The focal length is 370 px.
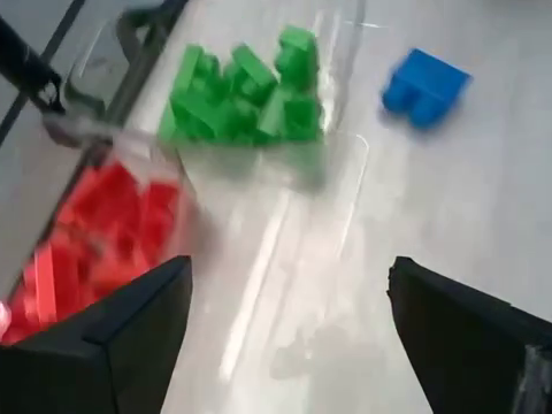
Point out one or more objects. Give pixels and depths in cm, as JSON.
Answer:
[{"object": "red blocks", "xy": [104, 224], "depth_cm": 34.7}]

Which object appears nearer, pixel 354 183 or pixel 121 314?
pixel 121 314

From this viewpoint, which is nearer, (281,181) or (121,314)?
(121,314)

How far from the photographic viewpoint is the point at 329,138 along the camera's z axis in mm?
394

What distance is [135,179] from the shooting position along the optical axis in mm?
345

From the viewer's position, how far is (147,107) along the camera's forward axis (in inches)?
17.17

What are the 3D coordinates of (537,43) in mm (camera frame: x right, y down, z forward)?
(265, -167, 402)

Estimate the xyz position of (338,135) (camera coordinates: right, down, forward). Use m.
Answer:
(0.064, -0.074, 0.394)

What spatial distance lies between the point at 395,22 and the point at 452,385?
0.443 metres

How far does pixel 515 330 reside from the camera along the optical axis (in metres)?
0.066

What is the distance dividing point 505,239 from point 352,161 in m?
0.150

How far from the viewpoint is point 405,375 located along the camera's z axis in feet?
1.020

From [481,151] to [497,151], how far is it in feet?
0.046

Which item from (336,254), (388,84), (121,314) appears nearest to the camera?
(121,314)

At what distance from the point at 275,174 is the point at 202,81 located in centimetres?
12.4

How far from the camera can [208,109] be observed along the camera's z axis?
13.49 inches

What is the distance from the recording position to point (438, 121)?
15.15 inches

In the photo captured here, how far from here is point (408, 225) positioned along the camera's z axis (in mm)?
353
